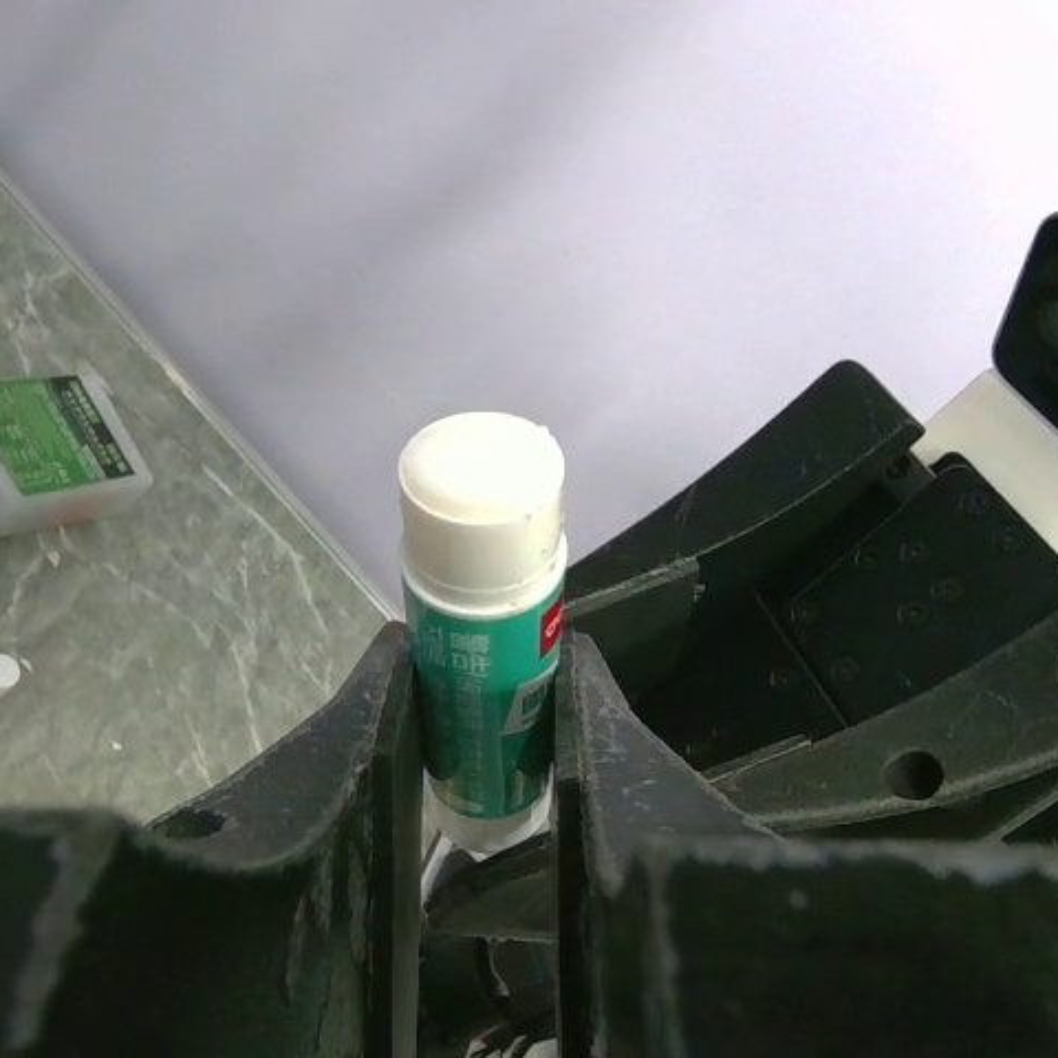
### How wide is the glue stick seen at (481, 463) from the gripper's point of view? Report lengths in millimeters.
17 mm

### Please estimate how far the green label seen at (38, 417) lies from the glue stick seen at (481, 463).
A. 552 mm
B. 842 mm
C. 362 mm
A.

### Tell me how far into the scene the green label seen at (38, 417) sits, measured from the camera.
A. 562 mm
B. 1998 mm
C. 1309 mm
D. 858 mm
A.

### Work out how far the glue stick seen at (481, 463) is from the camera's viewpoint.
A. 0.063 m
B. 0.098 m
B.

